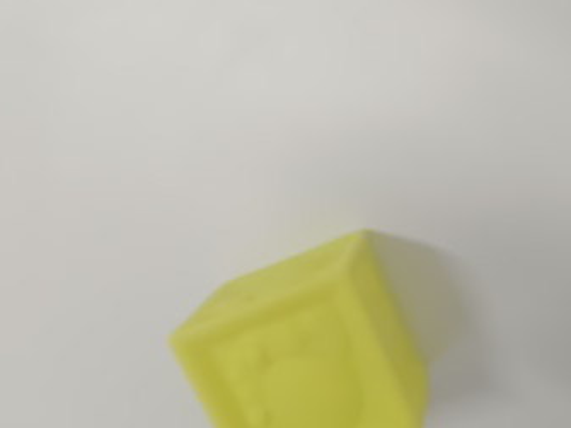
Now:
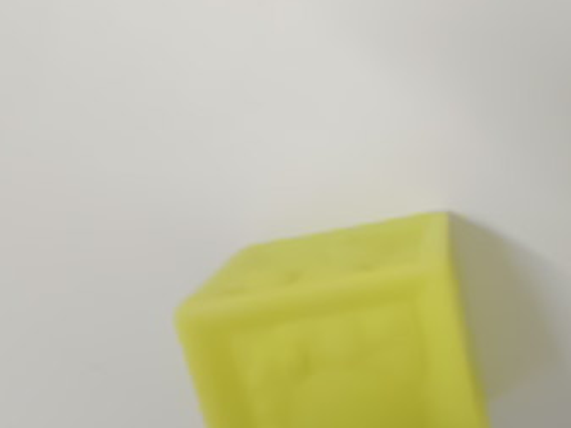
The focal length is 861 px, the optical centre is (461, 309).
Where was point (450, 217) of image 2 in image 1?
[368, 233]
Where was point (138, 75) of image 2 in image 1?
[123, 173]
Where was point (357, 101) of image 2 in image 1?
[282, 161]
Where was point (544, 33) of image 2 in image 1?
[408, 86]
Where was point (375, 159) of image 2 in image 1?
[305, 201]
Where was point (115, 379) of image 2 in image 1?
[149, 398]
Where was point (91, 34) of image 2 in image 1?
[83, 151]
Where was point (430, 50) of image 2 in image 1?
[327, 114]
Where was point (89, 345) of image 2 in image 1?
[125, 376]
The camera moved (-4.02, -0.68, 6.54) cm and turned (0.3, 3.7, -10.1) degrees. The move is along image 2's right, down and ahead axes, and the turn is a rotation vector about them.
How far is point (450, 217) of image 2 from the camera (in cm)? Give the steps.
Same point in image 1: (368, 233)
Lens distortion: small
Without the rotation = (368, 233) rotated by (-0.3, -3.7, 10.1) degrees = (326, 217)
Disparity in x = 326 - 450 = -124 px
Pixels from centre = 326 - 461 = -135 px
Depth = (focal length × move right - pixels from centre × move ahead) / disparity = (861 × (-4.02) - (-135) × 6.54) / (-124) = (-3461.22 - (-882.9)) / (-124) = -2578.32 / (-124) = 20.8 cm
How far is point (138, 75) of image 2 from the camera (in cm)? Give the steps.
Same point in image 1: (123, 173)
Lens distortion: small
Without the rotation = (123, 173) rotated by (-0.3, -3.7, 10.1) degrees = (88, 110)
Disparity in x = 88 - 138 = -50 px
Pixels from centre = 88 - 461 = -373 px
Depth = (focal length × move right - pixels from centre × move ahead) / disparity = (861 × (-4.02) - (-373) × 6.54) / (-50) = (-3461.22 - (-2439.42)) / (-50) = -1021.8 / (-50) = 20.4 cm
